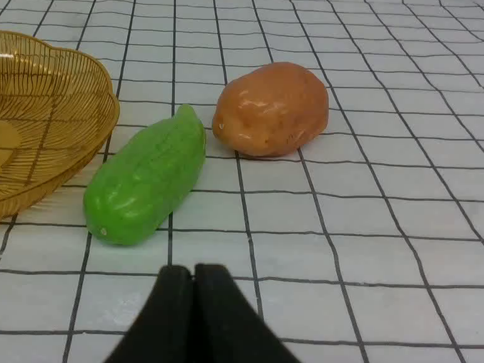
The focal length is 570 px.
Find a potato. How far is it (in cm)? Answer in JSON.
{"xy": [270, 118], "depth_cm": 38.0}
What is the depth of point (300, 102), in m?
0.389
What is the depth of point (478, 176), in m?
0.411
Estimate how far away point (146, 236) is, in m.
0.326
